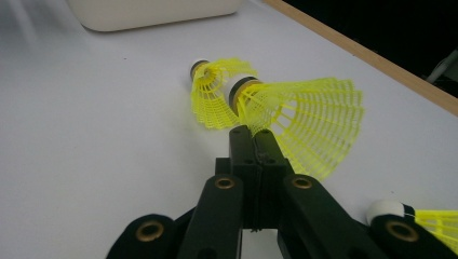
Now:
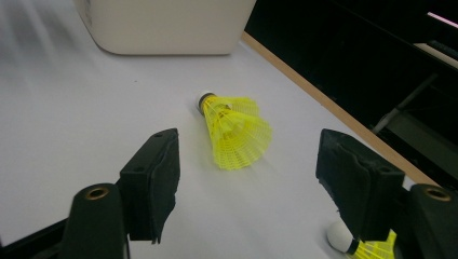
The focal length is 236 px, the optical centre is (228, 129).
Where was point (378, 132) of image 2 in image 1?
[434, 81]
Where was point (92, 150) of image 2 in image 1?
[73, 141]
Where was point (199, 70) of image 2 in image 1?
[199, 36]
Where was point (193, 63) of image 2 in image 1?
[193, 29]
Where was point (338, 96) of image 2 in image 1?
[380, 47]
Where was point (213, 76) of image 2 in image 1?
[216, 40]
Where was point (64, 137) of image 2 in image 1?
[42, 130]
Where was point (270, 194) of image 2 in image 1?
hidden
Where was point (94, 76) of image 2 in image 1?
[79, 59]
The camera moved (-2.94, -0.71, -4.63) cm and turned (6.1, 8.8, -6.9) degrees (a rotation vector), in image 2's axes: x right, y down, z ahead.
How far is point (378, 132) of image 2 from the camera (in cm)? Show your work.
Match in image 1: (434, 81)
Lens distortion: small
With the camera's turn undone = (434, 81) rotated by (-6.1, -8.8, 6.9) degrees = (378, 130)
Parallax in y = 130 − 132 = -2 px, too small to triangulate
Depth by eye ≈ 155.7 cm
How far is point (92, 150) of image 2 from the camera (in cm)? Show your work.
Match in image 1: (73, 141)
Lens distortion: small
With the camera's turn undone = (73, 141) rotated by (-6.1, -8.8, 6.9) degrees = (11, 146)
Parallax in x = 11 − 92 = -81 px
Pixels from centre = 11 − 228 = -217 px
Depth = (focal length × move right − pixels from centre × move ahead) / parallax = (236 × (-2.94) − (-217) × (-4.63)) / (-81) = (-693.84 − 1004.71) / (-81) = -1698.55 / (-81) = 21.0 cm
